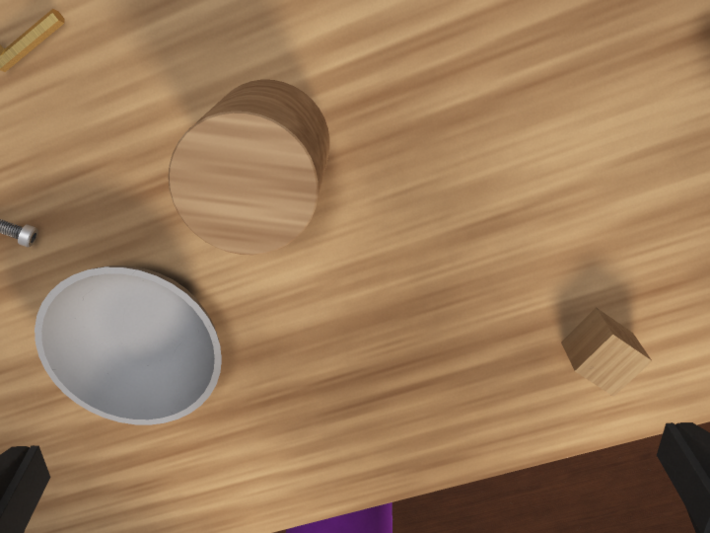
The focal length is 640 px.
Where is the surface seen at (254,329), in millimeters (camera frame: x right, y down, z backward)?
(-47, 29, -301)

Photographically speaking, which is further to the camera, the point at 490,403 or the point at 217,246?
the point at 490,403

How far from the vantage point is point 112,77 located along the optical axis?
252 mm

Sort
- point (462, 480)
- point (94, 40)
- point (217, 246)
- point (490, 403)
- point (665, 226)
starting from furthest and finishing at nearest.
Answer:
point (462, 480)
point (490, 403)
point (665, 226)
point (94, 40)
point (217, 246)

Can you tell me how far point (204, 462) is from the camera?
33.7 cm

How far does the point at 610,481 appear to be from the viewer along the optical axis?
1.46 meters

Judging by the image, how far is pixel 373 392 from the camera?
0.31 meters

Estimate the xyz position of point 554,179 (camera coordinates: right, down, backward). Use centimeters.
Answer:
(8.2, -3.6, -26.4)

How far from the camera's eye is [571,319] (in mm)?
293

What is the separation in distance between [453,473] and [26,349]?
0.22m

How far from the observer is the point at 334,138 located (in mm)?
260

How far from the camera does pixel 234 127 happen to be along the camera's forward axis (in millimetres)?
201

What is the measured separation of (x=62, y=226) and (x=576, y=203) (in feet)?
0.73

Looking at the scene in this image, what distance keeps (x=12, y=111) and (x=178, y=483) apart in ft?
0.67

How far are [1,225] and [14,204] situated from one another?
0.034ft

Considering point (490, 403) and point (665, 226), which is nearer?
point (665, 226)

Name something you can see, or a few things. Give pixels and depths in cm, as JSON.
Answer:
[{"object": "bowl", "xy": [128, 344], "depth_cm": 30.2}, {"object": "cube", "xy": [604, 352], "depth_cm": 27.3}, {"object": "cylinder", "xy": [251, 168], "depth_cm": 20.6}, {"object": "bolt", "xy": [20, 233], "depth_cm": 27.3}]

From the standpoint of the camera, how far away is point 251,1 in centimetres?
23.9
